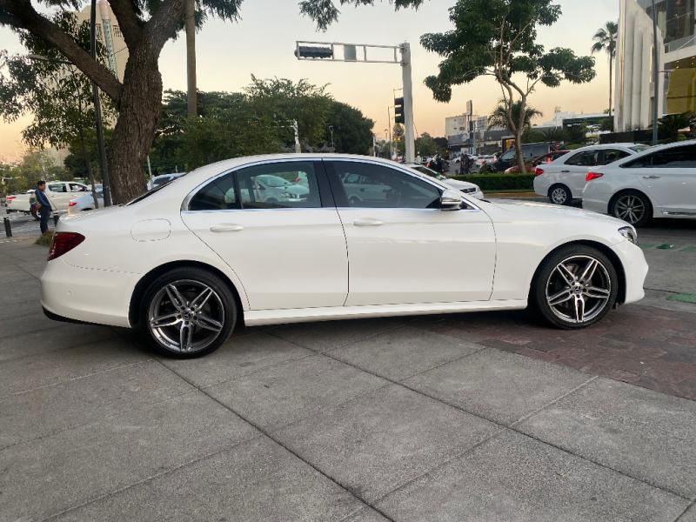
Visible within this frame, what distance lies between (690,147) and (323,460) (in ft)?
29.7

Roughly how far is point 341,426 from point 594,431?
134cm

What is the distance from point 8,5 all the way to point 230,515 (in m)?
11.3

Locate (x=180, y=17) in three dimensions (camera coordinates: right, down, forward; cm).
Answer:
(-333, -483, 1119)

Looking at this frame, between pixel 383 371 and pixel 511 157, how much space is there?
30888 millimetres

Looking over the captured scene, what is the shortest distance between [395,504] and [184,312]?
2.43 metres

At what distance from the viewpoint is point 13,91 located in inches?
741

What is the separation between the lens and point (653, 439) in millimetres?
2830

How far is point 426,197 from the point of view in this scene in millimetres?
4520

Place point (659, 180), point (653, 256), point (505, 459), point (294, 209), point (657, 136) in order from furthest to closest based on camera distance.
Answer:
1. point (657, 136)
2. point (659, 180)
3. point (653, 256)
4. point (294, 209)
5. point (505, 459)

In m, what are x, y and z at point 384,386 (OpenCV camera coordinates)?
(0.24, 0.82, 3.68)

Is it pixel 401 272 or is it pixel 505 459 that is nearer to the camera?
pixel 505 459

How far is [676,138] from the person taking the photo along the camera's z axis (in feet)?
77.7

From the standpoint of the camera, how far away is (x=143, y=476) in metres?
2.73

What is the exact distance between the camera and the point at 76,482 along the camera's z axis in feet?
8.87

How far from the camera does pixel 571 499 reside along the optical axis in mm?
2396

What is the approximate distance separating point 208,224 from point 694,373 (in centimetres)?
348

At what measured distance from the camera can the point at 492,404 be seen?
332cm

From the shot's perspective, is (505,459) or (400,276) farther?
(400,276)

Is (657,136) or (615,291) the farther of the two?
(657,136)

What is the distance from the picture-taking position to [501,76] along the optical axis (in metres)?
22.5

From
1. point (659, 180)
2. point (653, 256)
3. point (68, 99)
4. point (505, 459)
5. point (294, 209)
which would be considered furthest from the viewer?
point (68, 99)

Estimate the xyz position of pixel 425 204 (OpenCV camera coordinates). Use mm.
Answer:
(624, -456, 4508)
